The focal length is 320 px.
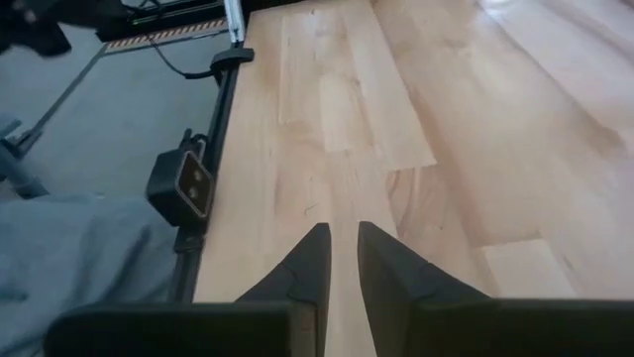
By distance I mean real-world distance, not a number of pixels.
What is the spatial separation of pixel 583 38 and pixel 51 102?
2880 millimetres

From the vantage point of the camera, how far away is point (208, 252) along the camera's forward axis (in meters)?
0.248

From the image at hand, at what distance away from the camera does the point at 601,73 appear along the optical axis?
0.999 ft

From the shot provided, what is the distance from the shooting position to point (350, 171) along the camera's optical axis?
10.93 inches

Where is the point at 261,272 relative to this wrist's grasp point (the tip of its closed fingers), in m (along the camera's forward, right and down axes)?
(0.121, -0.049, 0.047)

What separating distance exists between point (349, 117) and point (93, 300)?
44.4 centimetres

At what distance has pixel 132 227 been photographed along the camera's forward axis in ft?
1.656

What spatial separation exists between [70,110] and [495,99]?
8.416ft

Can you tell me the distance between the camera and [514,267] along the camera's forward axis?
0.203 m

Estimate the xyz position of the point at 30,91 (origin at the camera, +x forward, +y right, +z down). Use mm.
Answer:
(2400, -2137, -663)

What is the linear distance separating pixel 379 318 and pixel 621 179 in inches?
10.03

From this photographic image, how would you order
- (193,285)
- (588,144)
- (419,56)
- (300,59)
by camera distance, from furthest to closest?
(300,59) > (419,56) > (588,144) > (193,285)

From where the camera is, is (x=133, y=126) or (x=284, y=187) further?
(x=133, y=126)

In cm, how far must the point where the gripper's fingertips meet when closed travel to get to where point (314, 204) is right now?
15.2

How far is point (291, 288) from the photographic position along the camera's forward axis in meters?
0.063

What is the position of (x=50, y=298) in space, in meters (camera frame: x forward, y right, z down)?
(0.429, -0.356, 0.160)

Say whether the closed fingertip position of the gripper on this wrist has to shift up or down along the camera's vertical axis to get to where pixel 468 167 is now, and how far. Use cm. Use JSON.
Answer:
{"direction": "up", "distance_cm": 2.9}

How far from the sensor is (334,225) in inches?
9.65

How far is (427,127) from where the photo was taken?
29.7 cm

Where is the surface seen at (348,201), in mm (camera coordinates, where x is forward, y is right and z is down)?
(257, 27, 17)

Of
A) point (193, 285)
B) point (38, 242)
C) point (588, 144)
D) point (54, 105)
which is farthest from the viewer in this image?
point (54, 105)

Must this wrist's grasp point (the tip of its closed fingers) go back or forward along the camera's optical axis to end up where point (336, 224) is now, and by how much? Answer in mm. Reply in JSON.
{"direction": "forward", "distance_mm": 136}

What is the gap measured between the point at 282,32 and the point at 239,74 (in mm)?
117

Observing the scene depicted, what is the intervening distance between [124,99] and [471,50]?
2243 millimetres

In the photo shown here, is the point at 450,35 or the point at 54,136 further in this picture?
the point at 54,136

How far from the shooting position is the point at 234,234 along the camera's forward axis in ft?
0.837

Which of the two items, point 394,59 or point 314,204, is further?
point 394,59
